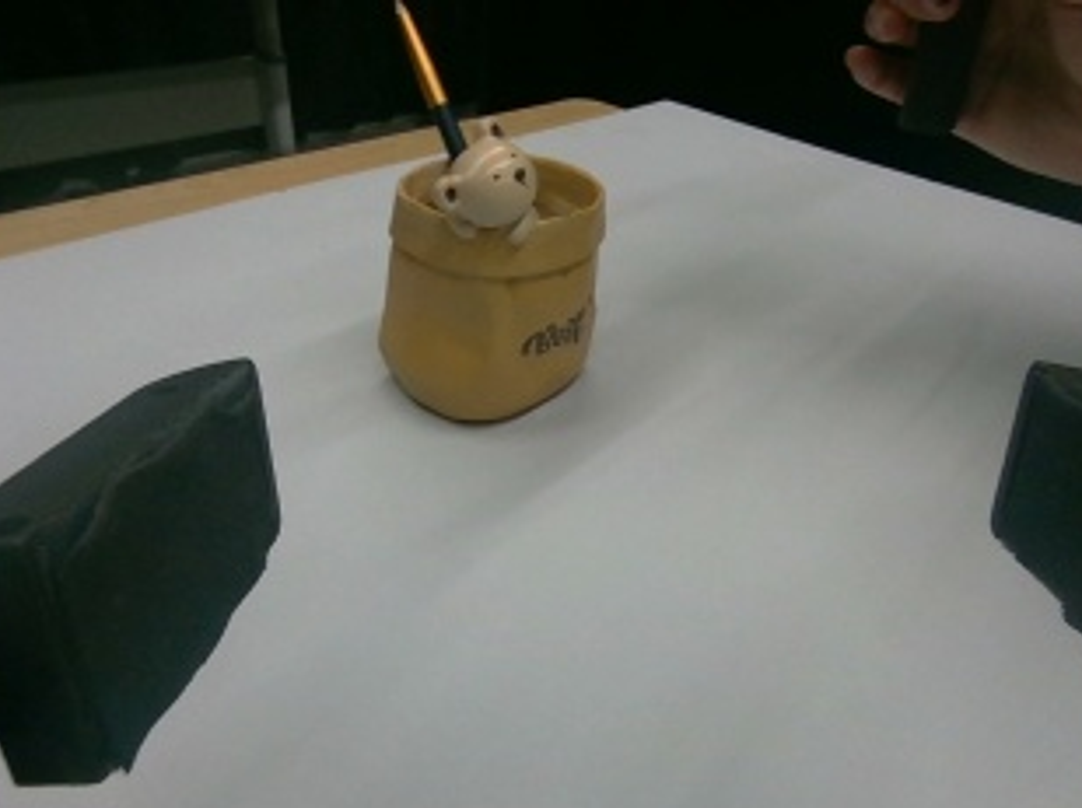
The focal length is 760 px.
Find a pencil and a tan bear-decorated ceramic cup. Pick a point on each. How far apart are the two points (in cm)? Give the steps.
Pencil: pixel (449, 127), depth: about 24.4 cm
Tan bear-decorated ceramic cup: pixel (491, 299), depth: about 25.8 cm
Offset across the image: about 5.4 cm
Depth offset = 25.8 - 24.4 = 1.4 cm
Distance = sqrt(offset across the image^2 + depth offset^2) = sqrt(5.4^2 + 1.4^2) = 5.6 cm
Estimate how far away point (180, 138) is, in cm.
167.4
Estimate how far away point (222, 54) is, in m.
1.77
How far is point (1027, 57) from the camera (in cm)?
28.6
